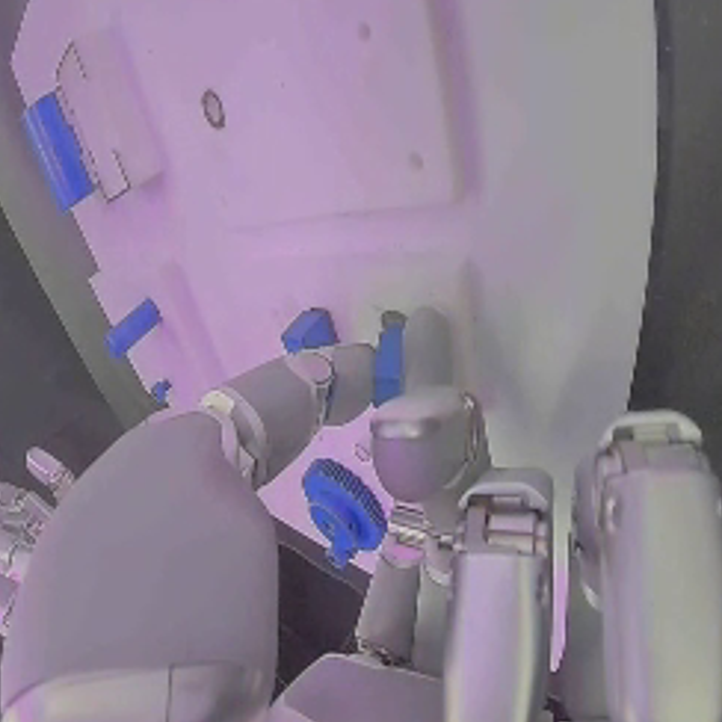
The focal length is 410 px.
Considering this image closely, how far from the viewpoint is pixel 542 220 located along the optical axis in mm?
100

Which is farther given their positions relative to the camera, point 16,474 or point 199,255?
point 16,474

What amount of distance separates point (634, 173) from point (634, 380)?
5.4 centimetres

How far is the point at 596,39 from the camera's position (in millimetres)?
71

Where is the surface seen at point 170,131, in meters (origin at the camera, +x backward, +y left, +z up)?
(-0.164, 0.086, 0.088)

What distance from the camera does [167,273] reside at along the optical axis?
22.1 centimetres

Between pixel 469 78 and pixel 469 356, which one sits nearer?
pixel 469 78

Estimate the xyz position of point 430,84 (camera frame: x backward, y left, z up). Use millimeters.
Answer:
(-93, -18, 56)

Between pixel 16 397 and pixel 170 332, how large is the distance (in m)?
0.954

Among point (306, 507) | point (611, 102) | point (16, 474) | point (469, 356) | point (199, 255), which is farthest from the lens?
point (16, 474)

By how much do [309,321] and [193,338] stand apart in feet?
0.396

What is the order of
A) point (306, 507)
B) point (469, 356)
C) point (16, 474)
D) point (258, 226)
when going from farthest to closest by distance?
point (16, 474)
point (306, 507)
point (258, 226)
point (469, 356)

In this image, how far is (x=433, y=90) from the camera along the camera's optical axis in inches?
3.66

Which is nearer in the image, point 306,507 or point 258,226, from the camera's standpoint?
point 258,226

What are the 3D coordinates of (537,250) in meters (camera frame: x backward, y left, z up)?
(-0.105, -0.049, 0.025)

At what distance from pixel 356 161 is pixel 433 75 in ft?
0.107

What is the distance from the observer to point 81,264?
1.145 feet

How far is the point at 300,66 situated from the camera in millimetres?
109

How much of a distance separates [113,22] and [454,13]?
6.45 inches

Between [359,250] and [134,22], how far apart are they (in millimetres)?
134

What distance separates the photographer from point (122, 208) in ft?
0.745

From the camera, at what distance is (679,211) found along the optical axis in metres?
0.081

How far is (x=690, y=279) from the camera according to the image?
0.283 ft
